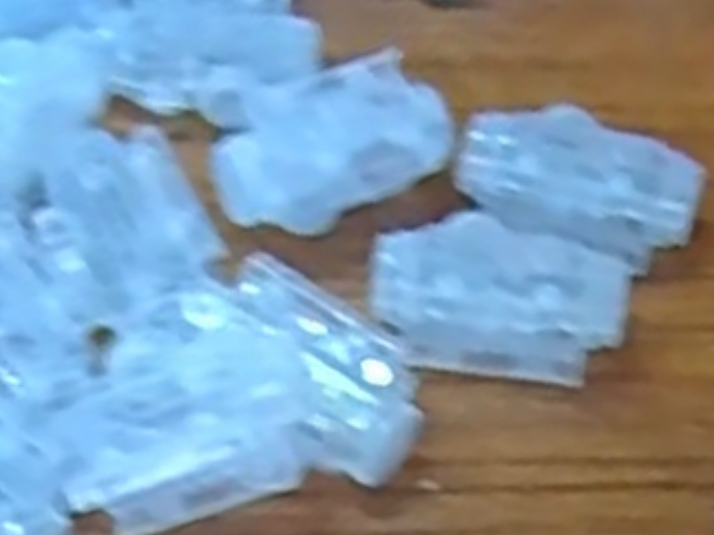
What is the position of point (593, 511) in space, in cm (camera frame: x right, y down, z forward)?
(6.3, 6.5, 42.0)

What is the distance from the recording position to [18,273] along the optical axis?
433mm

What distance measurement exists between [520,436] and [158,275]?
0.359 ft

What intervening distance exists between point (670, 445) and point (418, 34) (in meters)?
0.177

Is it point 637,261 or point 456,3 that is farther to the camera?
point 456,3

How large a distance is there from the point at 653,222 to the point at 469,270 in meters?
0.061

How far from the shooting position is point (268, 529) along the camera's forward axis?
0.410 m

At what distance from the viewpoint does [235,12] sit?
0.502 metres

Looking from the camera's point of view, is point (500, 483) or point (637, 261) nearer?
point (500, 483)

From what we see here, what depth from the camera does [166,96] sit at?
496 millimetres

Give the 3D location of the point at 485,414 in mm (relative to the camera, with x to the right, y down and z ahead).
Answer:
(35, 41, 437)

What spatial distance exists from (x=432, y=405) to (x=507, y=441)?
0.076ft

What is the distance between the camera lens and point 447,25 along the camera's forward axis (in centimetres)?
54.3

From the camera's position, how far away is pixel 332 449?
1.349ft

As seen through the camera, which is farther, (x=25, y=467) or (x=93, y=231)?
(x=93, y=231)

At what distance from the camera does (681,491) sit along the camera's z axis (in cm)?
42.5

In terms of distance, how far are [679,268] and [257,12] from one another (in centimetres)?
15.4

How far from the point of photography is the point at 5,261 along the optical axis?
43.6cm

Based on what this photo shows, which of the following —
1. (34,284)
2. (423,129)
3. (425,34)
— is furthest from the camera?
(425,34)

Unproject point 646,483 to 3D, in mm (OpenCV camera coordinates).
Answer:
(78, 58, 426)

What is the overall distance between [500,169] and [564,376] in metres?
0.066

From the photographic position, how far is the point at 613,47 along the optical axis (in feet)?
1.779

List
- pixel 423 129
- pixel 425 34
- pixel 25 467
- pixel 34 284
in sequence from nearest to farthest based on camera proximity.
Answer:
pixel 25 467, pixel 34 284, pixel 423 129, pixel 425 34
